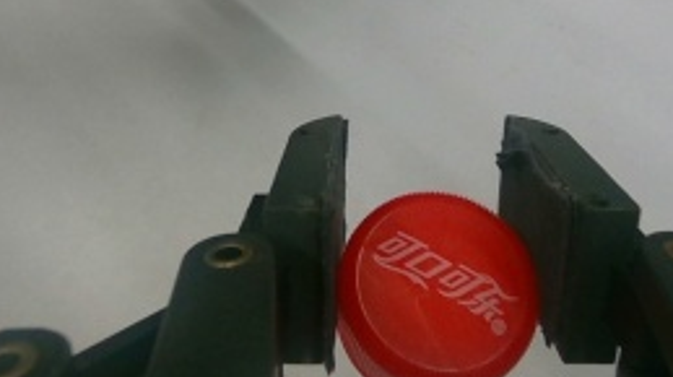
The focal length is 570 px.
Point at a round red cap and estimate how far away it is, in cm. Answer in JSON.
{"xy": [437, 295], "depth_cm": 6.9}
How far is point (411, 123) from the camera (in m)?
0.22
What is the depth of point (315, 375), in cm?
18.1
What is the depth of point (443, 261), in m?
0.07
